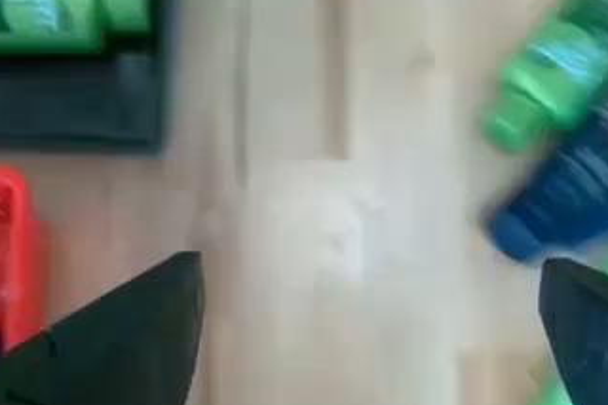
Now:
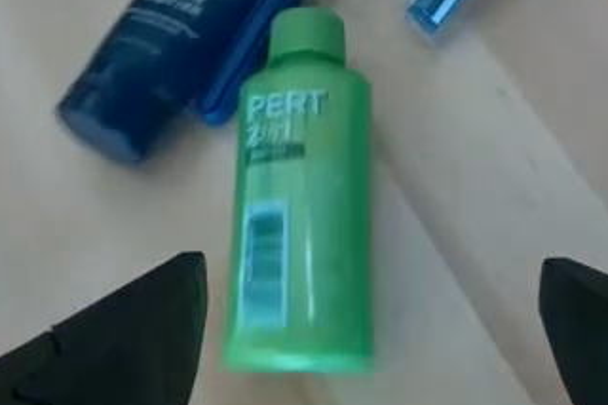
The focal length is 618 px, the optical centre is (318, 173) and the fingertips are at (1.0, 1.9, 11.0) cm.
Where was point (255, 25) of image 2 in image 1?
out of view
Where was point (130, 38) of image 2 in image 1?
[563, 181]
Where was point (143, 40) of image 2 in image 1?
[571, 188]
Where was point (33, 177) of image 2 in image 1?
[435, 221]
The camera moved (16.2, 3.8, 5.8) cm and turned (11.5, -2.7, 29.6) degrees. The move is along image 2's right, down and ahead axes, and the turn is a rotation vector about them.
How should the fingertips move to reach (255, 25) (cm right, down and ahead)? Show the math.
In image 1: out of view, so can't triangulate
Depth ≈ 18.4 cm
Right of the camera = (x - centre x) * depth / focal length = (255 - 318) * 18.4 / 618 = -1.9 cm
Down from the camera = (y - centre y) * depth / focal length = (25 - 173) * 18.4 / 618 = -4.4 cm
Offset = (right, down, depth) - fingertips = (-1.9, -4.4, 18.4) - (1.0, 1.9, 11.0) = (-2.9, -6.3, 7.4) cm
Between the fingers? no
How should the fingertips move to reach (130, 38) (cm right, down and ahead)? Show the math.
In image 1: (563, 181)
Lens distortion: small
With the camera's turn undone = (563, 181) rotated by (-11.5, 2.7, -29.6) degrees = (600, 169)
Parallax in x = 600 - 130 = 470 px
Pixels from centre = 600 - 318 = 282 px
Depth = (focal length * move right - pixels from centre * move ahead) / parallax = (618 * 16.2 - 282 * 5.8) / 470 = (10011.6 - 1635.6) / 470 = 8376 / 470 = 17.8 cm
Right of the camera = (x - centre x) * depth / focal length = (130 - 318) * 17.8 / 618 = -5.4 cm
Down from the camera = (y - centre y) * depth / focal length = (38 - 173) * 17.8 / 618 = -3.9 cm
Offset = (right, down, depth) - fingertips = (-5.4, -3.9, 17.8) - (1.0, 1.9, 11.0) = (-6.4, -5.8, 6.8) cm
Between the fingers? no
